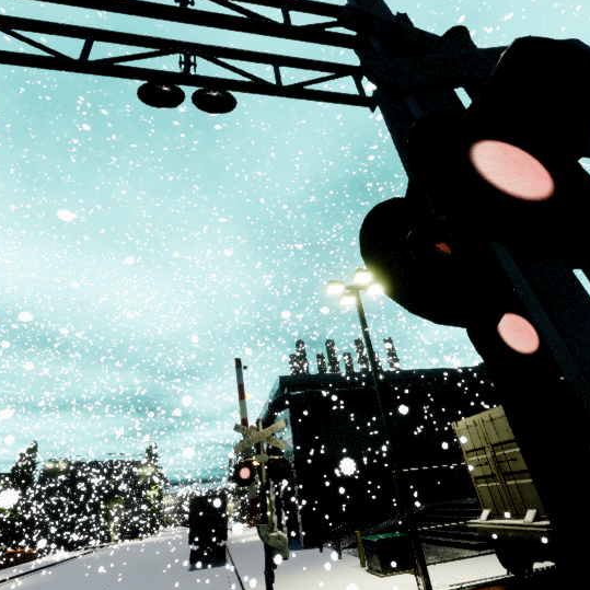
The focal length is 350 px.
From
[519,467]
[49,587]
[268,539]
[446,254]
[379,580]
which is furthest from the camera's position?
[49,587]

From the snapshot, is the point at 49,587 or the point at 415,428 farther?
the point at 415,428

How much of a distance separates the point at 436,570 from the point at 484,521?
4653 millimetres

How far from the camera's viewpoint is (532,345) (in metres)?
2.31

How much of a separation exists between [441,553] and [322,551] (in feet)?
22.2

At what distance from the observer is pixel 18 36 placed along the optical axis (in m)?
4.70

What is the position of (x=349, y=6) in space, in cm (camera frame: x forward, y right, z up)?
(213, 33, 175)

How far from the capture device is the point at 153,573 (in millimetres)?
20666

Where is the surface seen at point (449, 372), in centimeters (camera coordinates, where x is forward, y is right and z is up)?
(2924, 1266, -641)

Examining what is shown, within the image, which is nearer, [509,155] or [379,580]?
[509,155]

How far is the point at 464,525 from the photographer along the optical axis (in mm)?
16730

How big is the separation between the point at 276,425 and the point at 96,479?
6.61m

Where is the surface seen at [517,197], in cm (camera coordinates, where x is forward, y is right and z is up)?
(119, 74, 32)

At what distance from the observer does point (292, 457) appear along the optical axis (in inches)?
960

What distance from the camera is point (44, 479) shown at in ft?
192

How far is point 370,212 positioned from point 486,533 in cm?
1168

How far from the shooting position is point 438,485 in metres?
24.9

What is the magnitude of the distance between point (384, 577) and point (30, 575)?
99.7 feet

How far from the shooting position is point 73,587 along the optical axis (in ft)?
62.2

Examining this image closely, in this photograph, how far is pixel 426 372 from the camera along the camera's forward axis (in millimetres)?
28805

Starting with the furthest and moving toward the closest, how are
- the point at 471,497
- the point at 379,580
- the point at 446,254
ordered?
the point at 471,497
the point at 379,580
the point at 446,254

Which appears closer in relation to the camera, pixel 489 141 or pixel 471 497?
pixel 489 141

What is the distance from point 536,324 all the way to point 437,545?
67.6 feet
